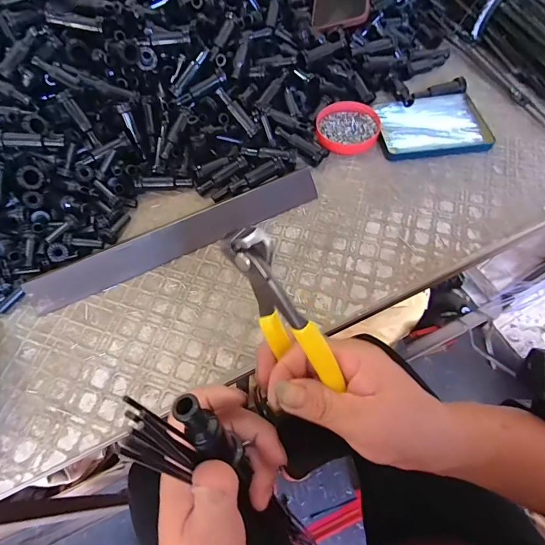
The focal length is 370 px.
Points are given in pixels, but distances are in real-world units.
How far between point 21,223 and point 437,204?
449 millimetres

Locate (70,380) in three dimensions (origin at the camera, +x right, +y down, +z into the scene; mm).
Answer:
(-184, 98, 332)

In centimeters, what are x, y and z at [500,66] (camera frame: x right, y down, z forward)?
(31.8, -28.8, 51.7)

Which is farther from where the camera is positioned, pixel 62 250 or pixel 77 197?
pixel 77 197

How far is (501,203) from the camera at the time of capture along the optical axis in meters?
0.410

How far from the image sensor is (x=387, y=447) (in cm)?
21.6

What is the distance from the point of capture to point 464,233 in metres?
0.393

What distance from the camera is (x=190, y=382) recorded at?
32.6 centimetres

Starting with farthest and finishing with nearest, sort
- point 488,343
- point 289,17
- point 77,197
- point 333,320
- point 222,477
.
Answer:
point 488,343
point 289,17
point 77,197
point 333,320
point 222,477

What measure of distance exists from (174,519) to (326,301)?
0.217 m

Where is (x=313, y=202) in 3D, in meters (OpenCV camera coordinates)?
(0.047, -0.080, 0.420)

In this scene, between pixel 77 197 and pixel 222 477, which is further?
pixel 77 197

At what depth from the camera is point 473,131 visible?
466mm

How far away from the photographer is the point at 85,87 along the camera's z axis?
0.404 m

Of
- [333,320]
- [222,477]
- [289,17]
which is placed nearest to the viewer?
[222,477]

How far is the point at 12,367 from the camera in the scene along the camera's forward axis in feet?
1.108

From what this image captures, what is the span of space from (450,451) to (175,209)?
345 millimetres

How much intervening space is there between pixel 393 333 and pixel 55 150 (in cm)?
92.1

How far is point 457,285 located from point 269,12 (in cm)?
101.5

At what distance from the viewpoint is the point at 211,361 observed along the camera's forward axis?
33.4 cm

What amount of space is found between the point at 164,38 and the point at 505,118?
435 mm

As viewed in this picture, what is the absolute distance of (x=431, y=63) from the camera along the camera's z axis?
1.726 feet

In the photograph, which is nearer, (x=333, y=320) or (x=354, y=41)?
(x=333, y=320)
